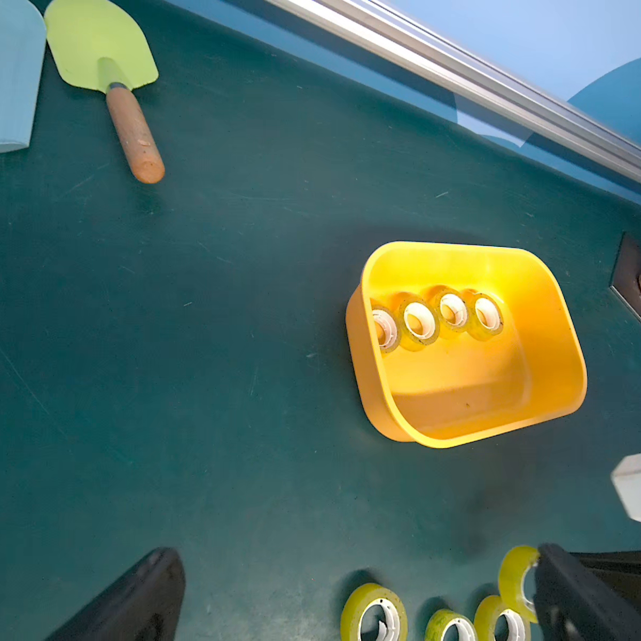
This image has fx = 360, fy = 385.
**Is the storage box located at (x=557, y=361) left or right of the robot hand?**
The storage box located at (x=557, y=361)? right.

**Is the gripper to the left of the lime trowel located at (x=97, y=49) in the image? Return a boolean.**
false

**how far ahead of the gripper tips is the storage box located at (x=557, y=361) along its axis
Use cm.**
Looks like 26.7 centimeters.

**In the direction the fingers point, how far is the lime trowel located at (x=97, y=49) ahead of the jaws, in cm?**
Roughly 29.9 centimeters.

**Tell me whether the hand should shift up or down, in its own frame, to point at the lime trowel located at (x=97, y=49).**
Go up.

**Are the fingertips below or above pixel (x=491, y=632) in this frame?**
The fingertips appear above pixel (x=491, y=632) in the frame.

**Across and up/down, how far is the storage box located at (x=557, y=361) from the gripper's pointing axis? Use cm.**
You'd move 21.0 centimeters right and 10.1 centimeters down.

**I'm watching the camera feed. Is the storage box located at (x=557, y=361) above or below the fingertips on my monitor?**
The storage box located at (x=557, y=361) appears above the fingertips in the frame.

